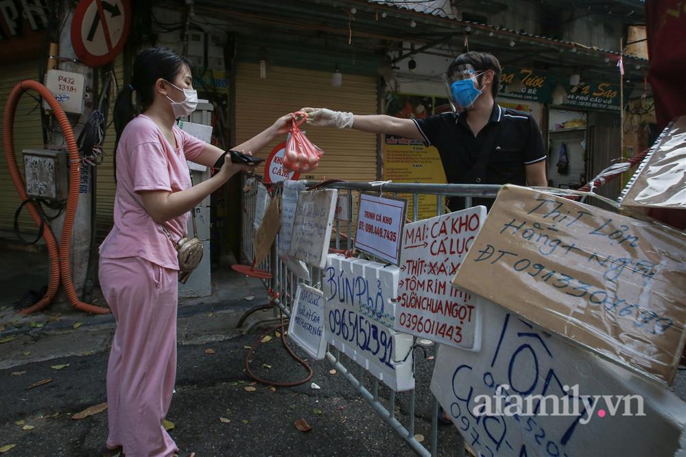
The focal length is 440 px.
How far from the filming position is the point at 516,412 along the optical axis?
1458mm

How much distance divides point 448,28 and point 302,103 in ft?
9.43

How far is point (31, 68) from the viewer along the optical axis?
26.8 ft

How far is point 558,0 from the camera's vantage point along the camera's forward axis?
1028 cm

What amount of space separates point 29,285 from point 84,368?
10.6ft

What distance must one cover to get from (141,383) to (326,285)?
1.10 metres

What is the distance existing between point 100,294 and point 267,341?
268 cm

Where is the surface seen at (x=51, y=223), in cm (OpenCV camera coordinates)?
(-337, -6, 507)

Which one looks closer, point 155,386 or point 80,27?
point 155,386

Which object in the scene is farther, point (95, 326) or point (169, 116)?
point (95, 326)

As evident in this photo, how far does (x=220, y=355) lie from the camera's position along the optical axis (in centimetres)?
391

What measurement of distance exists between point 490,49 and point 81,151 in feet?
25.6

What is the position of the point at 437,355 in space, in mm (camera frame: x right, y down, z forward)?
(390, 526, 1809)

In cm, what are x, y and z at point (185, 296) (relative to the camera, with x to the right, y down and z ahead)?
(-199, 86, 553)

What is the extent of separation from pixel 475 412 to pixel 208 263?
15.2ft

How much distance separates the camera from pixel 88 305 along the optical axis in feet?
16.5

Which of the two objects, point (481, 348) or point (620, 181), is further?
point (620, 181)

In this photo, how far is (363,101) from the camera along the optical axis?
8.93 m

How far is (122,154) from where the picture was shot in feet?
7.00

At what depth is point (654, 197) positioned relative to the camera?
1.21m

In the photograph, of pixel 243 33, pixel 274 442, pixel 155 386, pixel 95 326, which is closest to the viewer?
pixel 155 386

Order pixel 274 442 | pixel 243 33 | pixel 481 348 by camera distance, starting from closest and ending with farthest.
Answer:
1. pixel 481 348
2. pixel 274 442
3. pixel 243 33

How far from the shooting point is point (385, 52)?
349 inches
